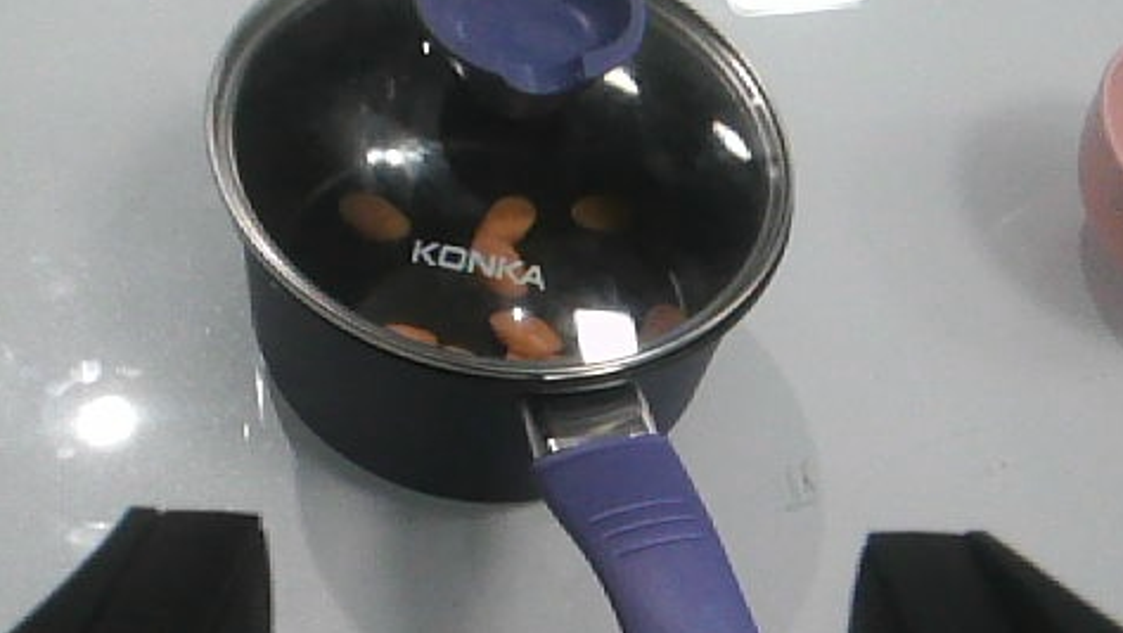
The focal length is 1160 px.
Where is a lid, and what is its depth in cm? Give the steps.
Position in the image: (591, 235)
Opposite edges: (210, 113), (787, 212)
Size in pixels = √((787 - 210)² + (212 - 113)²) = 585 px
True size ≈ 17.0 cm
Depth = focal length · true size / size in pixels = 1160 · 17.0 / 585 = 33.7 cm
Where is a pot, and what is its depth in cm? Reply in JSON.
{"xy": [475, 271], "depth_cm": 36.2}
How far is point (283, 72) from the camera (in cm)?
36.3
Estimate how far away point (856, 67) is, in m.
0.528
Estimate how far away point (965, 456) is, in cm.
41.8
